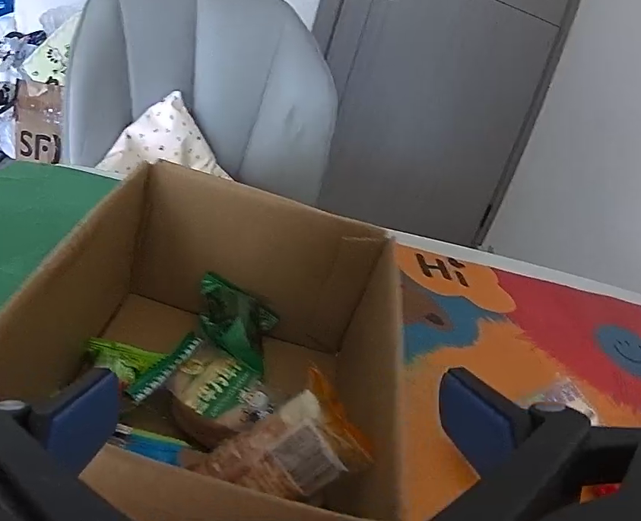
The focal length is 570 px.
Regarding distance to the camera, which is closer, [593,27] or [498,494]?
[498,494]

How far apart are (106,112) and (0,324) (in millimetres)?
648

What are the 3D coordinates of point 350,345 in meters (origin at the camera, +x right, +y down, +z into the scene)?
(0.018, 0.050, 0.334)

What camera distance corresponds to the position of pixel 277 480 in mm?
208

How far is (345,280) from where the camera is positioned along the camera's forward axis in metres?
0.34

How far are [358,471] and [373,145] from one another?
187.1 centimetres

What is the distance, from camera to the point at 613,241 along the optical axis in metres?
1.39

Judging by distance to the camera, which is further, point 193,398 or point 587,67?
point 587,67

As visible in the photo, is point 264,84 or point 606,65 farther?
point 606,65

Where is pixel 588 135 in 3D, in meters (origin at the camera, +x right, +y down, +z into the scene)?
(0.842, -0.380, 1.599)

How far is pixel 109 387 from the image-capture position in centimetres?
12.8

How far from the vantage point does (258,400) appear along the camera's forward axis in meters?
0.28

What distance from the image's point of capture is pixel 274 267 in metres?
0.34

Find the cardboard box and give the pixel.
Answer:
[369, 341]

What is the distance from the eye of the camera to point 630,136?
138.5 cm

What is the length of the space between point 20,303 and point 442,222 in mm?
2083

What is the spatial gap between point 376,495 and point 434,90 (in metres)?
1.89

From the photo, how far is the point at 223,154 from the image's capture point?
94.6cm
